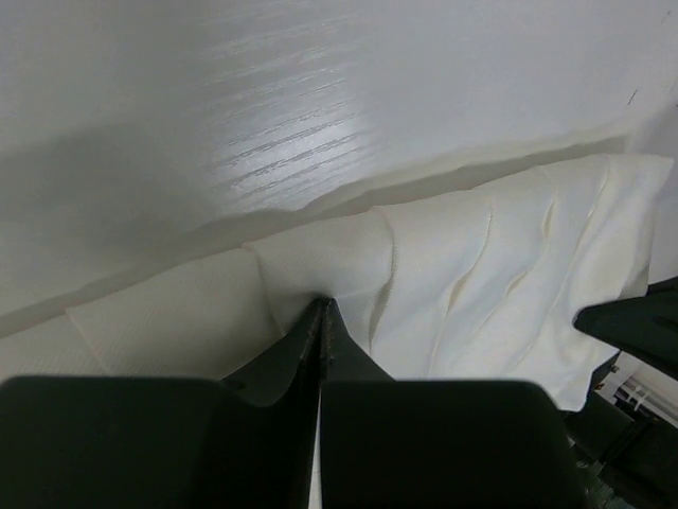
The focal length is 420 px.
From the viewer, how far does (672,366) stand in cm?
21.3

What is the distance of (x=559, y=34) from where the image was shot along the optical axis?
15.1 centimetres

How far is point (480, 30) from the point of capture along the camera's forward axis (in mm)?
129

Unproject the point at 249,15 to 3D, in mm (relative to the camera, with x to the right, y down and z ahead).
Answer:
(-20, -53, 90)

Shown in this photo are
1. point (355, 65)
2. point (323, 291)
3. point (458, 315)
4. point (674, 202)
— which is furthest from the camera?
point (674, 202)

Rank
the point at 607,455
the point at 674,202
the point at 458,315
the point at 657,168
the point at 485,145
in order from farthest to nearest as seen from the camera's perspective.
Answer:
the point at 607,455 → the point at 674,202 → the point at 657,168 → the point at 458,315 → the point at 485,145

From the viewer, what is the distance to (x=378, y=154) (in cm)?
13.0

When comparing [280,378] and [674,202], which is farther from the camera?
[674,202]

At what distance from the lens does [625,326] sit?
22.0 cm

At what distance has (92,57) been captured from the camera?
7.9 centimetres

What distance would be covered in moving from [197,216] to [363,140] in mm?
53

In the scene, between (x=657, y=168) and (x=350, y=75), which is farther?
(x=657, y=168)

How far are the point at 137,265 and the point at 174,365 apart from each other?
1.20 inches

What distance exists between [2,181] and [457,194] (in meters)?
0.138

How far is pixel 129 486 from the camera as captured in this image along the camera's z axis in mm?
29

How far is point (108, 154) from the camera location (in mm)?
88

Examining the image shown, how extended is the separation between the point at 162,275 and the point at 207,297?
13 millimetres

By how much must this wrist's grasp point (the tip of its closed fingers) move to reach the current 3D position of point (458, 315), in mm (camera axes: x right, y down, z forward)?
(60, 9, 38)

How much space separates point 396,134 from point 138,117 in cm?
7.5

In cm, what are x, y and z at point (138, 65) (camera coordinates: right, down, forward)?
(-4.1, -3.9, 8.3)

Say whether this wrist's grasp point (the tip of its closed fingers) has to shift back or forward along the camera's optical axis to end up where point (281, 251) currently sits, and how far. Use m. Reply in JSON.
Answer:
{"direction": "back", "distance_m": 0.026}

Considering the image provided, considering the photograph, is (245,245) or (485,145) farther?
(485,145)

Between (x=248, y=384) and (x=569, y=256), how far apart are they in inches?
7.68

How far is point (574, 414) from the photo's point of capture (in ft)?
1.553

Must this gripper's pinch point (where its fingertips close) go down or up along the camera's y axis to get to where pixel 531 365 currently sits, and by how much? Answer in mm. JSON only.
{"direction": "down", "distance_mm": 48}

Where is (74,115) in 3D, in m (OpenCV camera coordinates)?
(-0.052, -0.028, 0.081)

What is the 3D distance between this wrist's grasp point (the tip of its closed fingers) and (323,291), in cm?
1.7
